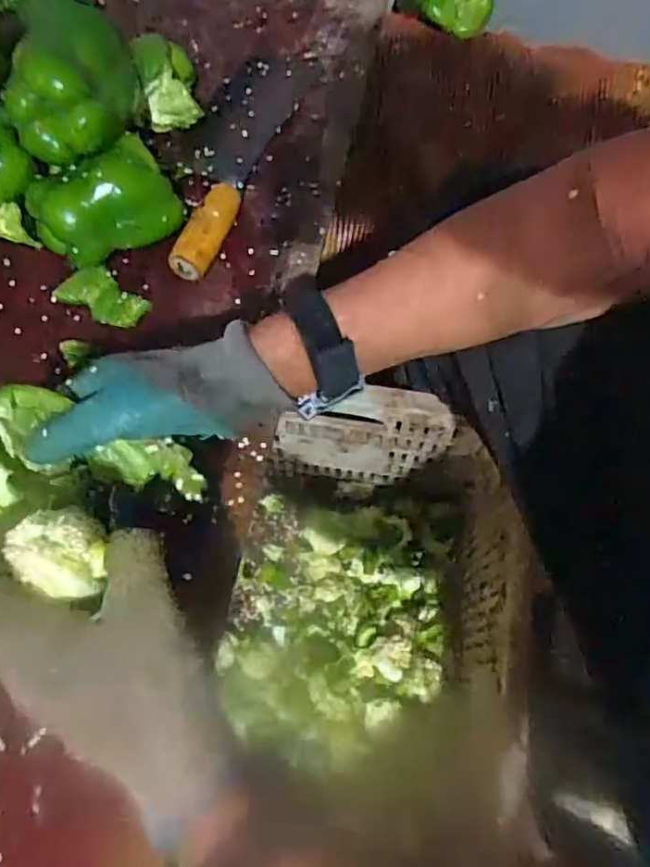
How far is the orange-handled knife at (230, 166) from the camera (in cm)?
53.5
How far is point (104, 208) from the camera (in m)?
0.45
